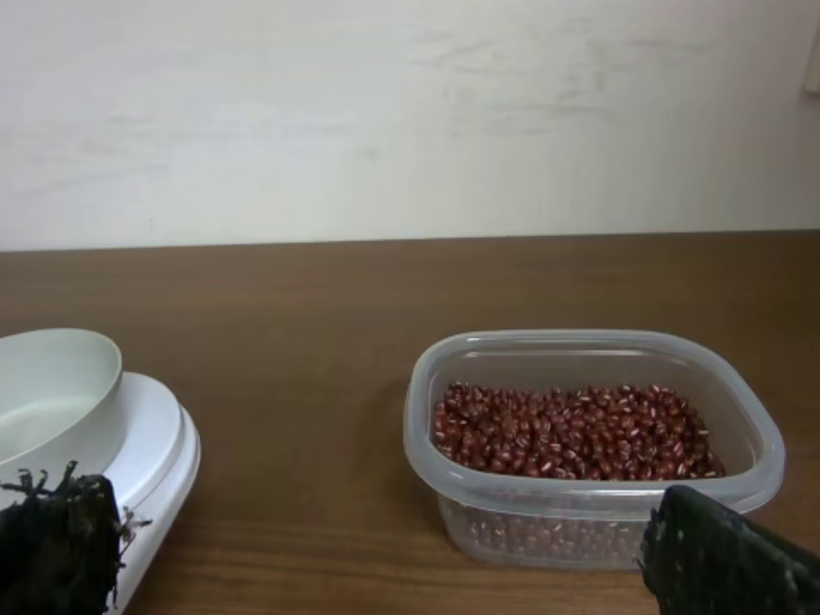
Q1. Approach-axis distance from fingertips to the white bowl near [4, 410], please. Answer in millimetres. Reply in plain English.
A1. Projected onto the approach axis, the distance from the fingertips to the white bowl near [4, 410] comes to 195 millimetres.

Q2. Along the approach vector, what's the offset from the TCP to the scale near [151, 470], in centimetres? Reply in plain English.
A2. Moving straight along its axis, the tool tip reaches the level of the scale near [151, 470] after 15.6 centimetres.

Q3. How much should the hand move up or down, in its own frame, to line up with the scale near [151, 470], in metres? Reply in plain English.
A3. The TCP, moving up or down in the end effector's frame to center on the scale near [151, 470], needs to go 0.128 metres down.

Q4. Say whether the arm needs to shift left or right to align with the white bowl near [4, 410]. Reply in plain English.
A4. With respect to the fingers, the white bowl near [4, 410] is located on the left.

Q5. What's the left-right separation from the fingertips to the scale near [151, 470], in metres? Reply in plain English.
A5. Measured left/right from the fingertips, the scale near [151, 470] sits 0.128 metres left.

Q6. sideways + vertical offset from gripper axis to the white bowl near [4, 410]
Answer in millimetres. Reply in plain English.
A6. Aligning the claw with the white bowl near [4, 410] in the end effector's frame takes 229 millimetres left and 118 millimetres down.

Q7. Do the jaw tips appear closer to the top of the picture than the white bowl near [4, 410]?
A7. No.

